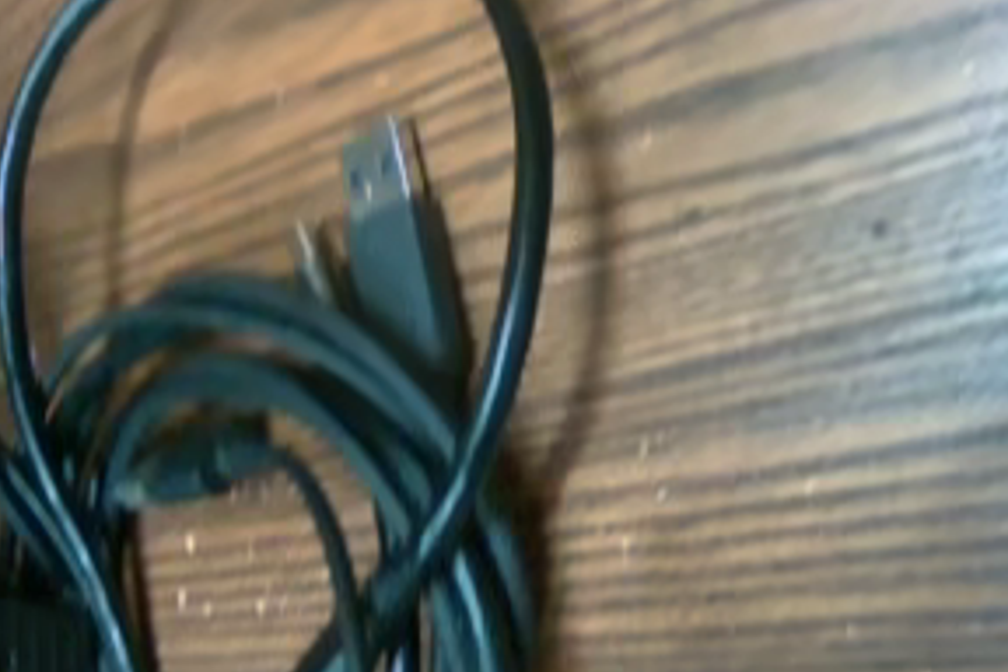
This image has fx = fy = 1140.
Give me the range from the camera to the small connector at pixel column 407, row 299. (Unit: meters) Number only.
0.17
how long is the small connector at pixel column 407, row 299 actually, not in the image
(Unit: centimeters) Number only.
4
